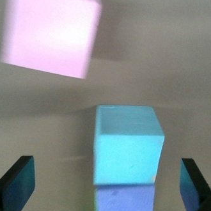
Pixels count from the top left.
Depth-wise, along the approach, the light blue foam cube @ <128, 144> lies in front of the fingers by 6 centimeters.
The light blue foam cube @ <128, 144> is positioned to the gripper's right.
